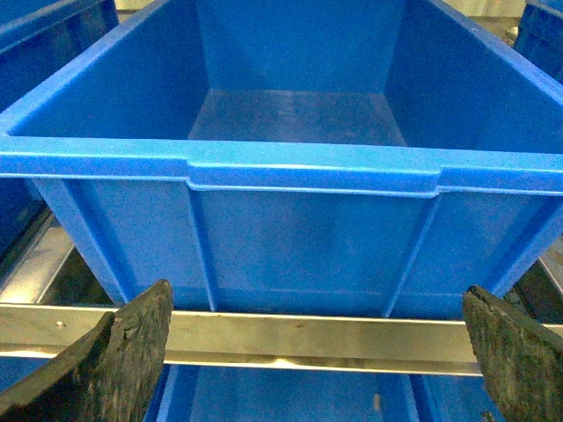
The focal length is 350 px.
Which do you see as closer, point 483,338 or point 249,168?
point 483,338

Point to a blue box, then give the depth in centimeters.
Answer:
(308, 255), 21.7 centimeters

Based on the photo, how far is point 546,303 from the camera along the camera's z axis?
29.0cm

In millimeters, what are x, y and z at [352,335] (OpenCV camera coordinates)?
(54, 89, 262)

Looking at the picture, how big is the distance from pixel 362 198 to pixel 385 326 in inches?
4.74

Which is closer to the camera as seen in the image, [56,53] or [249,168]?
[249,168]

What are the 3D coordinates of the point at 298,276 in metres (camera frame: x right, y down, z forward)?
(0.012, 0.040, 0.235)

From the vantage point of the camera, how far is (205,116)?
534 mm

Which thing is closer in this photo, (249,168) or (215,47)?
(249,168)

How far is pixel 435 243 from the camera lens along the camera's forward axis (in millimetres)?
205

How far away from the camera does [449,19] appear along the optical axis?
1.202 feet

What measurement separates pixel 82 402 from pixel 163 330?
0.101 ft

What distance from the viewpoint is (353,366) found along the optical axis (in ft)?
0.92

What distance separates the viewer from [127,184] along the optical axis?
0.592ft

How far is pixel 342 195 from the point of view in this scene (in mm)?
178

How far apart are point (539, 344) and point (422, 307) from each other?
0.641 feet

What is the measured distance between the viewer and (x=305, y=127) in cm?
51.6

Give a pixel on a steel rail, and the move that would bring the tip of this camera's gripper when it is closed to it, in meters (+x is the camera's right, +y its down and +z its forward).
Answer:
[308, 334], offset (0.012, 0.068, 0.162)
